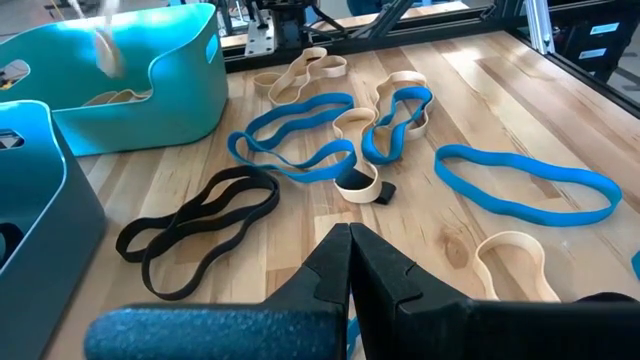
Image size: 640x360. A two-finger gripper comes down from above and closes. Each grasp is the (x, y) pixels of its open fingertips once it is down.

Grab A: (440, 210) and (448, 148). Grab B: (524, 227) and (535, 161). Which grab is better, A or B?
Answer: B

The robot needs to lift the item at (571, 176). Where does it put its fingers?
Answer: [[594, 202], [622, 216]]

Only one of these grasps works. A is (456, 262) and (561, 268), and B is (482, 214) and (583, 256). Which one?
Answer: A

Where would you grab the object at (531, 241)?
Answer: [[464, 243], [569, 296]]

